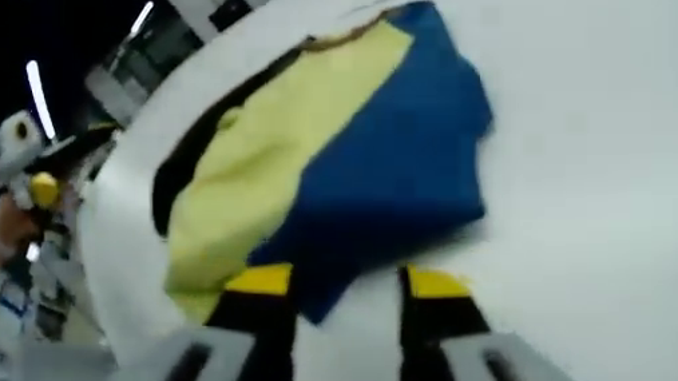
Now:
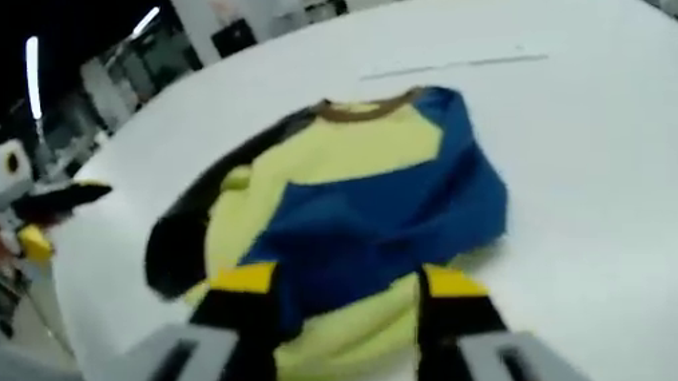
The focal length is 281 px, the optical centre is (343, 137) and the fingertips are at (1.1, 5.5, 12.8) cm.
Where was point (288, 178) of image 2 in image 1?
[272, 109]
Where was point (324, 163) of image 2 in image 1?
[305, 90]
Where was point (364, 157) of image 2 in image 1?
[341, 73]
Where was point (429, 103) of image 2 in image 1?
[403, 17]
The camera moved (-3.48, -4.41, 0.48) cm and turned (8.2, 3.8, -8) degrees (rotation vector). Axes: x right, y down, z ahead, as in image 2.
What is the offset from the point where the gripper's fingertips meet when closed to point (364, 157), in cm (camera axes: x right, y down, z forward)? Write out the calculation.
Match in image 1: (341, 73)
Lens distortion: small
Corrected for the turn = (341, 73) rotated by (-8.2, -3.8, 8) degrees = (329, 113)
Parallax in y = 113 - 157 = -44 px
Pixels from centre = 113 - 137 = -24 px
Depth = (focal length × move down - pixels from centre × move ahead) / parallax = (281 × (-4.41) - (-24) × 0.48) / (-44) = (-1239.21 - (-11.52)) / (-44) = -1227.69 / (-44) = 27.9 cm
Right of the camera = (x - centre x) × depth / focal length = (364 - 343) × 27.9 / 281 = 2.1 cm
Down from the camera = (y - centre y) × depth / focal length = (157 - 137) × 27.9 / 281 = 2.0 cm
From the fingertips = (right, down, depth) - fingertips = (2.1, 2.0, 27.9) - (1.1, 5.5, 12.8) = (1.0, -3.5, 15.1) cm
If I closed now, would that point be between the fingertips? no
